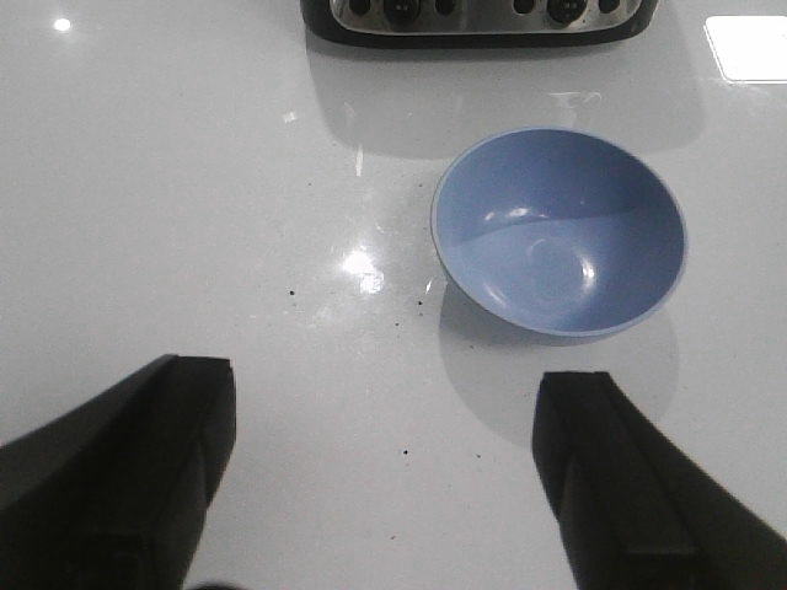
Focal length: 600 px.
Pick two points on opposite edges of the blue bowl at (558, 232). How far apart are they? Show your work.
True size ≈ 13.2 cm
Edge pixels: (436, 191), (680, 272)
Apparent size = √((680 - 436)² + (272 - 191)²) = 257 px
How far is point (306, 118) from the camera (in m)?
0.44
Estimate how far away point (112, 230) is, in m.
0.39
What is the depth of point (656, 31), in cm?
47.9
